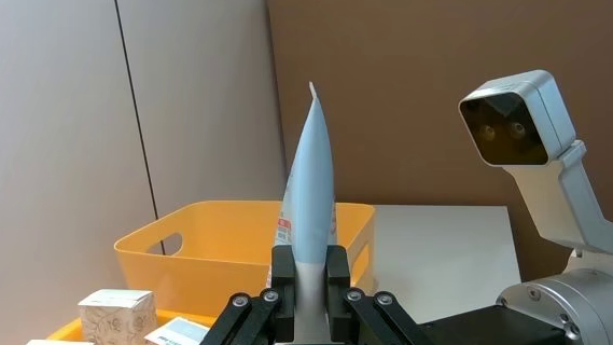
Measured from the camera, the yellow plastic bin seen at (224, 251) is 26.7 in away.
